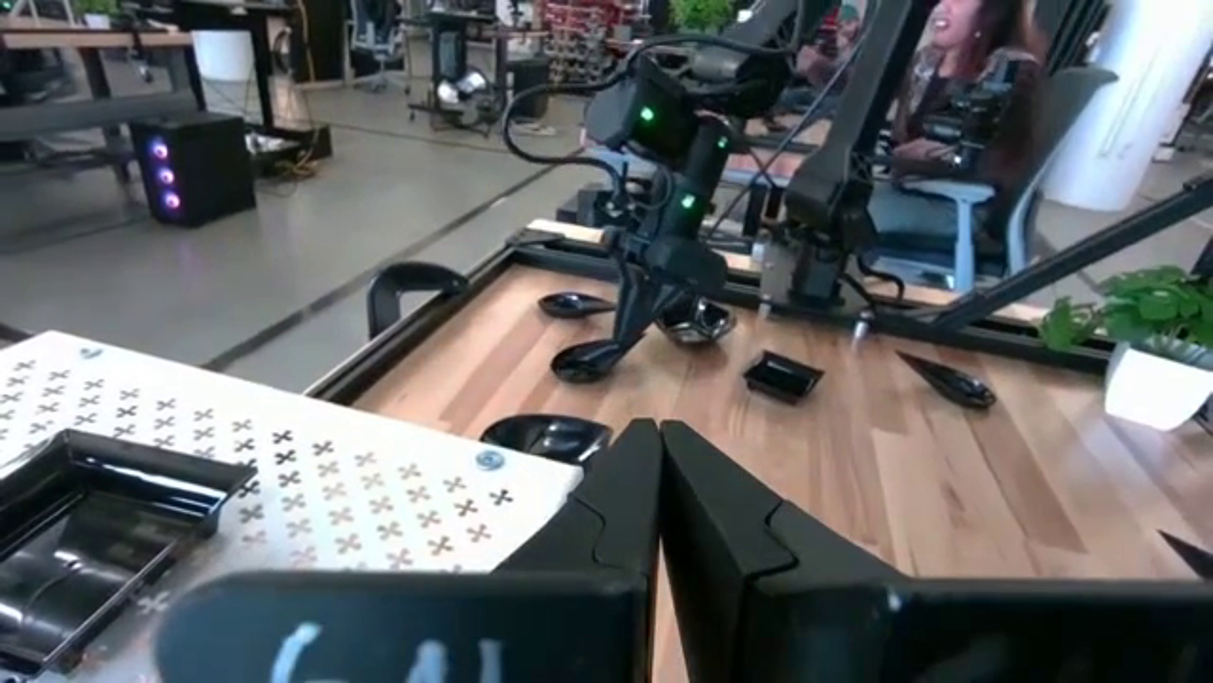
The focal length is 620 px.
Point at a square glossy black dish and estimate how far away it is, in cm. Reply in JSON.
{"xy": [781, 378], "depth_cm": 56.9}
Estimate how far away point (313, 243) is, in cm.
314.0
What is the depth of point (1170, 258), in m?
0.599
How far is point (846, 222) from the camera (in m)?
0.644
